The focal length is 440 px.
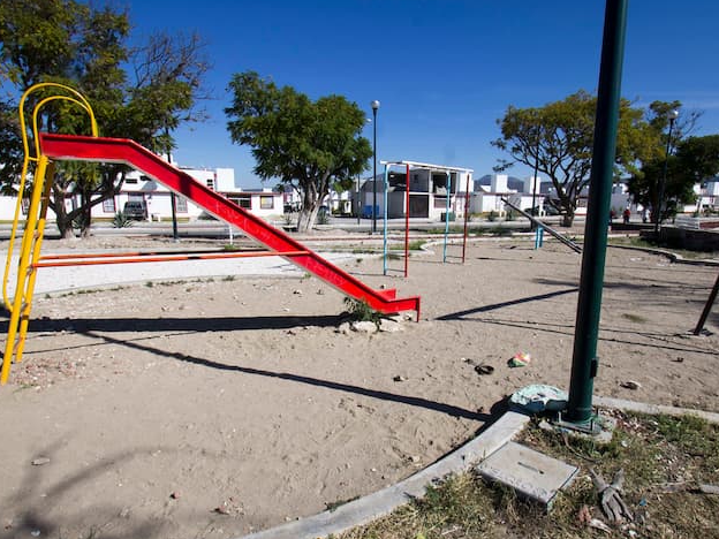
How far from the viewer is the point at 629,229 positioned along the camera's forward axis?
73.4 feet

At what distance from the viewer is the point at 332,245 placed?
16460 mm

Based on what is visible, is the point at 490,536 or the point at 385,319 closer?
the point at 490,536

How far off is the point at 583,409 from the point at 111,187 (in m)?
17.4

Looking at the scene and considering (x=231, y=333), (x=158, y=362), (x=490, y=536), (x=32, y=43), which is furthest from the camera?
(x=32, y=43)

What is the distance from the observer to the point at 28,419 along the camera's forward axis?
3563 millimetres

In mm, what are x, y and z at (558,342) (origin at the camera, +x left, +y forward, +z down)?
(-2349, 5070, 864)

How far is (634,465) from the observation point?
2.55m

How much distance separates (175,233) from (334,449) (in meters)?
16.6

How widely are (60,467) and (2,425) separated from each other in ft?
3.06

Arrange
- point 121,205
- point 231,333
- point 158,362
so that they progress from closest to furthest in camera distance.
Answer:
point 158,362
point 231,333
point 121,205

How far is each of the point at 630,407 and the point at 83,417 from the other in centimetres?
421

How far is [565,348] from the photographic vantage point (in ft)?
15.9

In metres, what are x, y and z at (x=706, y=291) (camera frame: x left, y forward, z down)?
(-6.52, 7.88, 0.42)

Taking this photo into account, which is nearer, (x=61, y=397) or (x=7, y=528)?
(x=7, y=528)

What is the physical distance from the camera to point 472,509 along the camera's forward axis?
2251mm

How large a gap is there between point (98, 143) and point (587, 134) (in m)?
26.4

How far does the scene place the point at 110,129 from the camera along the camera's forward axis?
14.2 metres

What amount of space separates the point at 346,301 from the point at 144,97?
40.8ft

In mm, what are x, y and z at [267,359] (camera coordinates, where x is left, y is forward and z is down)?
(965, 4810, 969)

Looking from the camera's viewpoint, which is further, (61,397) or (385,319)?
(385,319)

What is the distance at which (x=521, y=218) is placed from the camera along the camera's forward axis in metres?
43.7

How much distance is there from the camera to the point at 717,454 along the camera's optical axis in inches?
104
